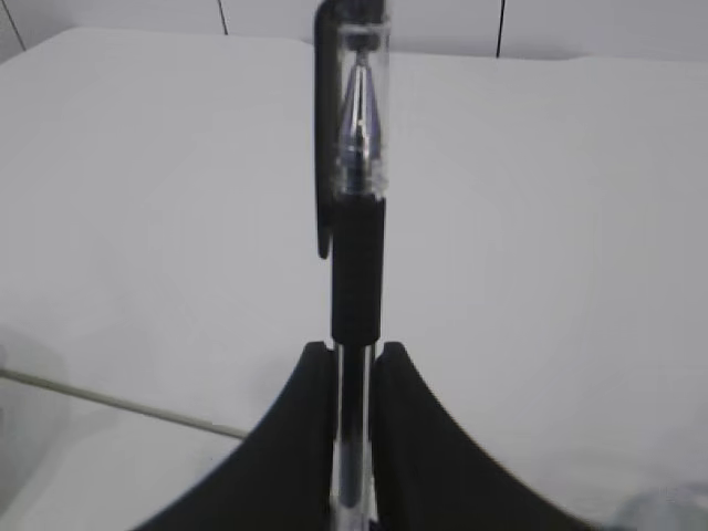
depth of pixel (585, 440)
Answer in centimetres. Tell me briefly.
Somewhere near 30 centimetres.
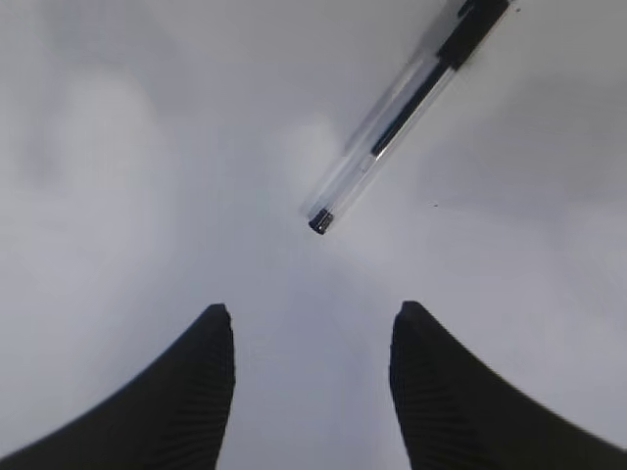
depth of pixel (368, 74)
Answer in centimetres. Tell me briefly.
Somewhere near 18 centimetres.
